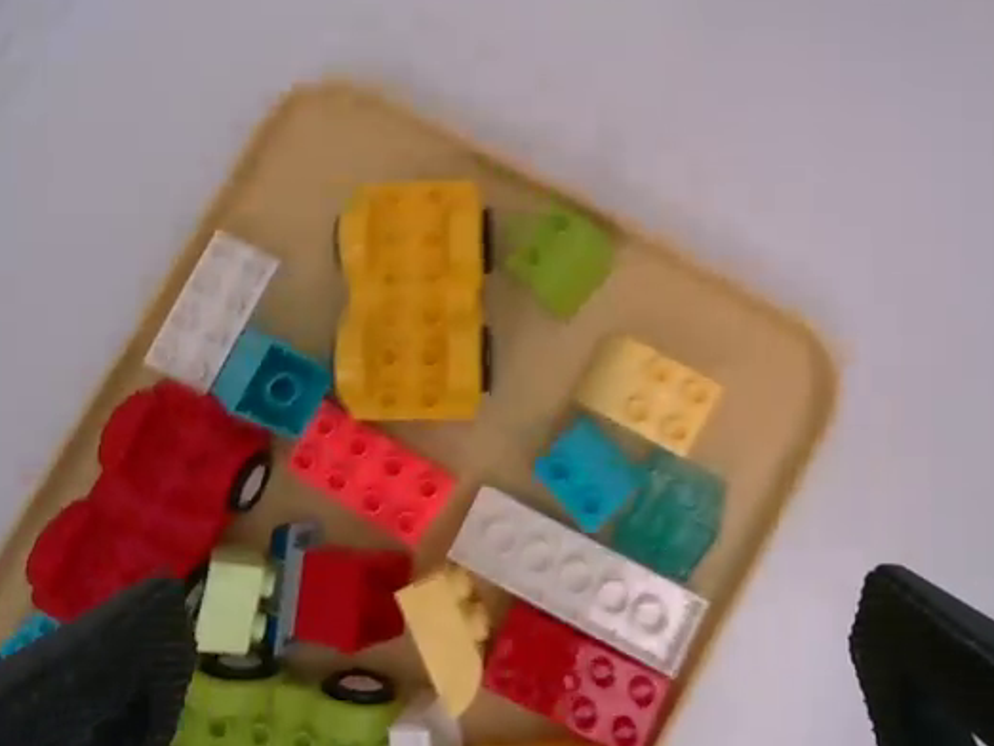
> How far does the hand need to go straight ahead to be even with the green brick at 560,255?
212 mm.
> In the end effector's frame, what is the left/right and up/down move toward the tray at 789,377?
Right by 111 mm, down by 77 mm.
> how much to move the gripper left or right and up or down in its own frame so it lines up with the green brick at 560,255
Right by 15 mm, down by 27 mm.
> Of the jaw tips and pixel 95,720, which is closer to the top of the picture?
The jaw tips.
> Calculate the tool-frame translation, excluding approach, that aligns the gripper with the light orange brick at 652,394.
Right by 51 mm, down by 76 mm.
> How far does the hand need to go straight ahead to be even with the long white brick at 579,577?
151 mm.
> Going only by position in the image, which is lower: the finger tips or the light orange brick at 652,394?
The finger tips.
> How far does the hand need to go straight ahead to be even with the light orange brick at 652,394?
185 mm.
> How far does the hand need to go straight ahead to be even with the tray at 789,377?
202 mm.
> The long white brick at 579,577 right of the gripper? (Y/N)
Y.
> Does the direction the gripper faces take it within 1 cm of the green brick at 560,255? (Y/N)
N.
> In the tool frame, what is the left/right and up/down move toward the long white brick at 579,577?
Right by 23 mm, down by 138 mm.
